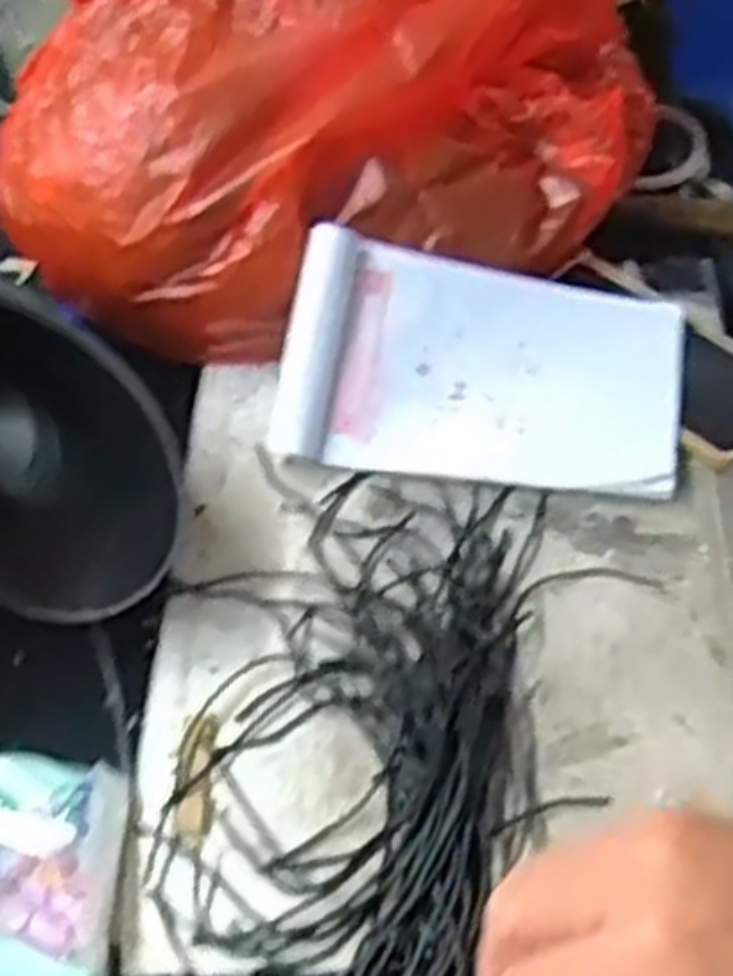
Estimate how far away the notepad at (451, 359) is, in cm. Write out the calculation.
Edge pixels: (285, 336), (679, 421)
Actual size: about 23.1 cm
Size in the image = sqrt((679 - 285)^2 + (421 - 336)^2) = 403 px
Focal length: about 1280 px
Depth = focal length * actual size / size in the image = 1280 * 23.1 / 403 = 73.4 cm
